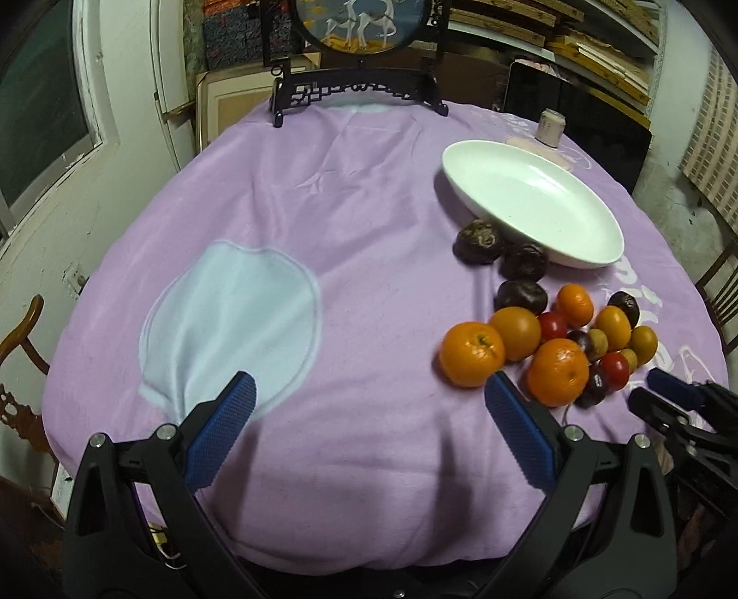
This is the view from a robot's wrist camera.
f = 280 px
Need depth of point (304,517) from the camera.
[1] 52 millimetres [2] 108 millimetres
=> 2
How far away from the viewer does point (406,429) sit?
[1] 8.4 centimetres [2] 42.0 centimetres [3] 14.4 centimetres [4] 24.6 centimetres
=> 3
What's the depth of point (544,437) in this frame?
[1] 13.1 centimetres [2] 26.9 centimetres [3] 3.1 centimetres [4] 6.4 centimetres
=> 4
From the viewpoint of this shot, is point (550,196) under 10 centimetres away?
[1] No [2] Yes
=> 1
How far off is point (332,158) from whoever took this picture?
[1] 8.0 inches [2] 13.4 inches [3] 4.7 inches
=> 2
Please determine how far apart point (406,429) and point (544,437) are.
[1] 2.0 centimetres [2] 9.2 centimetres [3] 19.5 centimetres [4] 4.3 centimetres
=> 2
